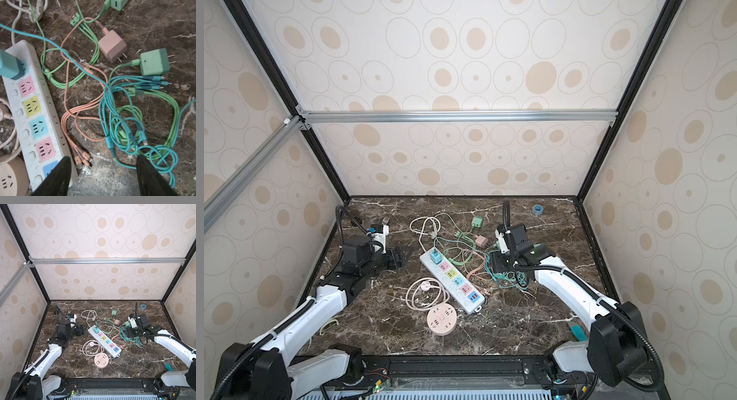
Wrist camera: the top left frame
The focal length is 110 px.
Where does the pink charger at pixel (112, 46) lie vertically with respect to the gripper's line of approach, according to the wrist camera (cm)? No need to be exact. Digits only. Positive means up. 7
How far across, left or right, is the pink charger at pixel (112, 46) from the jaws (cm)? No need to be exact. Digits only. Count right as positive. 2
remaining fingertip advance to the pink charger at pixel (112, 46) (cm)? No need to be exact. Digits only. 17
